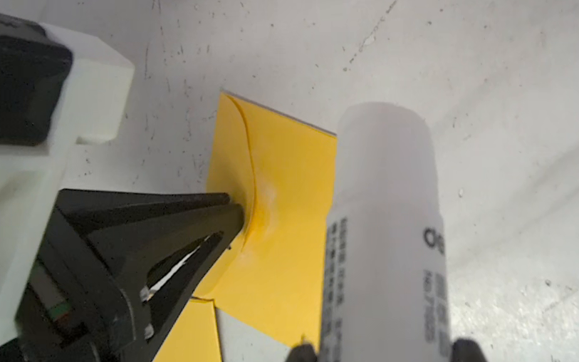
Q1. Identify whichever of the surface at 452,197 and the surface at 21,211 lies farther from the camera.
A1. For the surface at 452,197 versus the surface at 21,211, the deeper object is the surface at 452,197.

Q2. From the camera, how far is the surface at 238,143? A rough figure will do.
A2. The surface at 238,143 sits 26 centimetres from the camera.

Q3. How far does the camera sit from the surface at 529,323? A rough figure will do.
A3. From where the picture was taken, the surface at 529,323 is about 20 centimetres away.

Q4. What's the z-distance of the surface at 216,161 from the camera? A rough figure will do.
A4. Along the camera's viewing axis, the surface at 216,161 is 27 centimetres out.

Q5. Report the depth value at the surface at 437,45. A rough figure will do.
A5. The camera depth at the surface at 437,45 is 20 centimetres.

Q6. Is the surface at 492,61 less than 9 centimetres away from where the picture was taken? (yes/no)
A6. No

